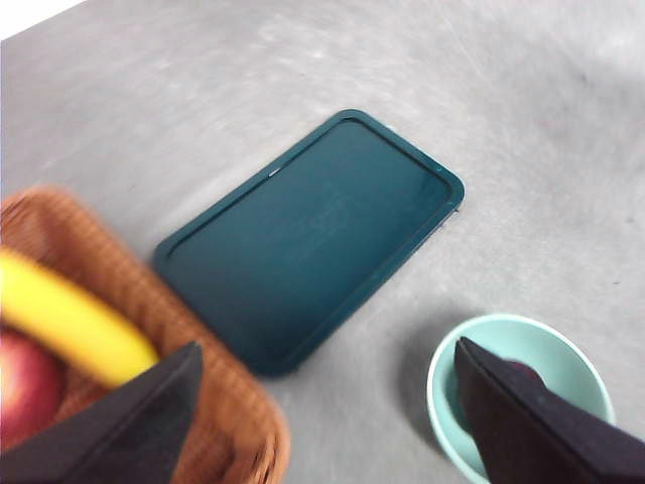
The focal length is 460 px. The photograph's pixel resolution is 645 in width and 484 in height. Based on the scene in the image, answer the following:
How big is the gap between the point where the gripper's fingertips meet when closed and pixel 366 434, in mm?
243

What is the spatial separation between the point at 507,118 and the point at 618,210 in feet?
0.482

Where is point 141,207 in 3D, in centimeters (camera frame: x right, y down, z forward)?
(-17.7, -3.3, 43.0)

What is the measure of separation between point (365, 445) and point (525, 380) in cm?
26.6

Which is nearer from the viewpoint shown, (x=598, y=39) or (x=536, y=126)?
(x=536, y=126)

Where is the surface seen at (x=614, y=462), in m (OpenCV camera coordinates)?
(0.043, 0.033, 0.069)

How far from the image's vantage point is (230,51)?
21.45 inches

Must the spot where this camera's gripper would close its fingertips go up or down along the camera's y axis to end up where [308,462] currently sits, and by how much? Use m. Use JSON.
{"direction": "down", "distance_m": 0.127}

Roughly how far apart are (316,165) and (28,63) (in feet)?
1.187

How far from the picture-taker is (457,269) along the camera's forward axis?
1.341 ft

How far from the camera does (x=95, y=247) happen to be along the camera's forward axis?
341mm

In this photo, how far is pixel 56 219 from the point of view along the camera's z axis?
0.360 metres

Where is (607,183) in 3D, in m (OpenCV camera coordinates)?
(0.279, -0.060, 0.464)

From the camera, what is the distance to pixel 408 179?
0.453 m

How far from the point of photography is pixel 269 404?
284 mm

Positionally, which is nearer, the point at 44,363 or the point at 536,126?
the point at 44,363

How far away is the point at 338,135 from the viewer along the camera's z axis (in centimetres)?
48.0

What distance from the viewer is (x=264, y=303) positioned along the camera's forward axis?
382 mm

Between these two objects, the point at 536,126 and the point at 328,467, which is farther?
the point at 536,126

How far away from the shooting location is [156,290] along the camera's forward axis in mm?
322

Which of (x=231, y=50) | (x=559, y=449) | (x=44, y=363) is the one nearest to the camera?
(x=559, y=449)

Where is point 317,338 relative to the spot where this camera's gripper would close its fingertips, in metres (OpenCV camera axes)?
(-0.011, 0.047, 0.245)

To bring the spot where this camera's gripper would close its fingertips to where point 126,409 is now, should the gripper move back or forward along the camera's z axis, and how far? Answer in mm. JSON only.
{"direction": "back", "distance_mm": 36}

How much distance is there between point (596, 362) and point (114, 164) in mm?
470

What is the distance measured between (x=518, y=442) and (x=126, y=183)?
0.435 meters

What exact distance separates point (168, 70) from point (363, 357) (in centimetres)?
39.1

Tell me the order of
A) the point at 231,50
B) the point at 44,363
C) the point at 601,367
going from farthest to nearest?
the point at 231,50 → the point at 601,367 → the point at 44,363
